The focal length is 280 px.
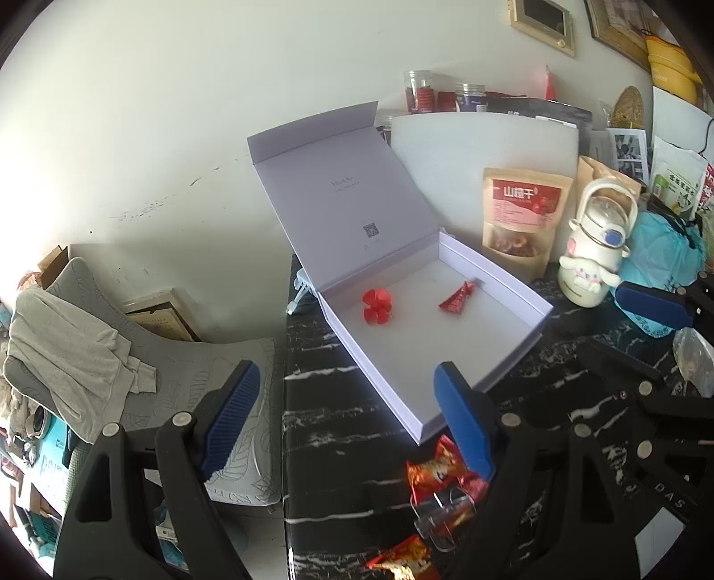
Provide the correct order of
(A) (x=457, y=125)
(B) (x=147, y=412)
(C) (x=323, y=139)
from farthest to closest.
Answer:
(B) (x=147, y=412) > (C) (x=323, y=139) > (A) (x=457, y=125)

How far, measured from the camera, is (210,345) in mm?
781

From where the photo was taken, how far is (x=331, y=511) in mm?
208

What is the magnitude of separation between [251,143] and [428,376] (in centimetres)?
39.0

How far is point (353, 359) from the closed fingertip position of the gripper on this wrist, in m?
0.223

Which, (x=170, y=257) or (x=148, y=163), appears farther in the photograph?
(x=170, y=257)

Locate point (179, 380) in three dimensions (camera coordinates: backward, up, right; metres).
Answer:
(-0.662, -0.276, -0.494)

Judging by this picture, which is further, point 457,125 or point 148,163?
point 148,163

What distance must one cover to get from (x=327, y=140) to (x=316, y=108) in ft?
0.474

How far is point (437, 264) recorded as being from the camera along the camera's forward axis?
444 mm

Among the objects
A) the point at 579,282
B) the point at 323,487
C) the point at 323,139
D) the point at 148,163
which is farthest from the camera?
the point at 148,163

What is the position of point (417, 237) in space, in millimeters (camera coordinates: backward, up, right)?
(-408, 75, 106)

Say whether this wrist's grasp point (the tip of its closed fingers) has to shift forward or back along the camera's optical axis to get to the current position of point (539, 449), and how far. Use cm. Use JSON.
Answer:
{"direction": "back", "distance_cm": 7.5}

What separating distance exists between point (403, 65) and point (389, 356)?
0.554 metres

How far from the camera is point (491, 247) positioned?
1.239ft

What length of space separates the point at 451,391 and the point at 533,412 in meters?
0.248

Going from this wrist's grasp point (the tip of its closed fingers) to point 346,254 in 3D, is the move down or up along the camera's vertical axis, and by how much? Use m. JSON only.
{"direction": "up", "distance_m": 0.079}

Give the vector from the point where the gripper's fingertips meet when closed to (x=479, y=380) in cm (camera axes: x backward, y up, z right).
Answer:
(-9.9, -5.6, 12.7)

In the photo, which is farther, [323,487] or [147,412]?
[147,412]

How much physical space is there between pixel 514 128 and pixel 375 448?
18.37 inches

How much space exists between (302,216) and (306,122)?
147mm

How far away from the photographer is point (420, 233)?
0.410 metres

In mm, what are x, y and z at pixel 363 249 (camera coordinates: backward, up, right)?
(-386, 52, 21)

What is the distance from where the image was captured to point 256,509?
458 mm

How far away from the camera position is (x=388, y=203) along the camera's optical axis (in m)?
0.405

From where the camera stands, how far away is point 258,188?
1.884 ft

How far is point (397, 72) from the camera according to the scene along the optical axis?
431 millimetres
